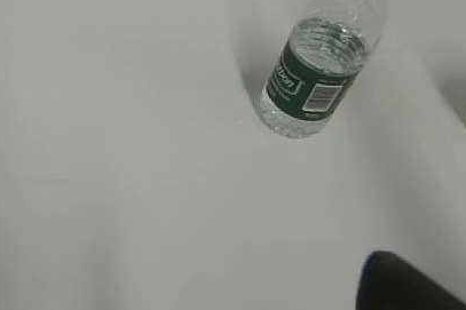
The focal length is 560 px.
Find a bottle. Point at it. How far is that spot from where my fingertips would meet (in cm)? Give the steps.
Where the fingertips would meet: pixel (173, 291), depth ≈ 12.0 cm
Bottle: pixel (332, 41), depth ≈ 38.9 cm
Forward = object depth - fingertip depth = 38.9 - 12.0 = 26.9 cm
Right of the fingertips ≈ 11.6 cm
Down from the fingertips ≈ -9.3 cm
Distance = sqrt(forward^2 + right^2 + down^2) = sqrt(26.9^2 + 11.6^2 + (-9.3)^2) = 30.7 cm
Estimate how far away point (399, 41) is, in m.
0.56
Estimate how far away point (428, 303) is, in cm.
9.4
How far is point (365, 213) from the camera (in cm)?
42.7
